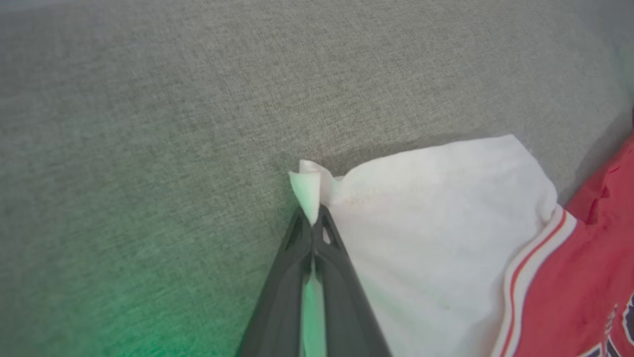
The range from the camera to the spot at (122, 148) is 3.3 inches.
The distance from the spot at (563, 179) to the spot at (529, 174) is 2.0 inches.
Taking depth into account, the spot at (73, 302) and the spot at (186, 279) are 1.4 inches apart.
The distance from the camera to the spot at (529, 174) comes out to 5.7 inches.
